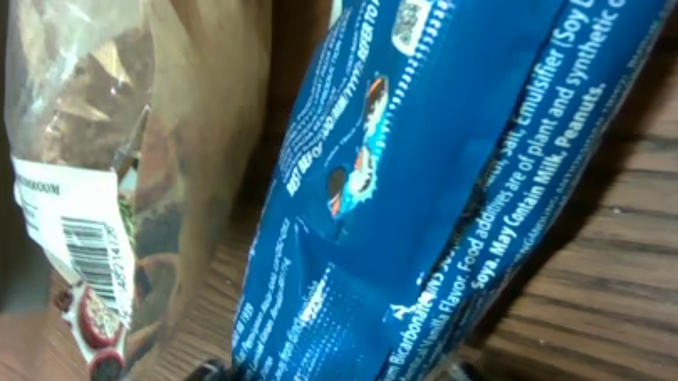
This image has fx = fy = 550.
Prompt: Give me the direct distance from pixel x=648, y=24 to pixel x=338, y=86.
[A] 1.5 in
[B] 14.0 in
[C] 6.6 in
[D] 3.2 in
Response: A

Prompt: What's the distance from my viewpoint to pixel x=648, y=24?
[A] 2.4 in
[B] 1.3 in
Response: A

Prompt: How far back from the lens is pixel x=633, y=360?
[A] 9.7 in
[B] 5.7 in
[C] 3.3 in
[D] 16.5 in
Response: C

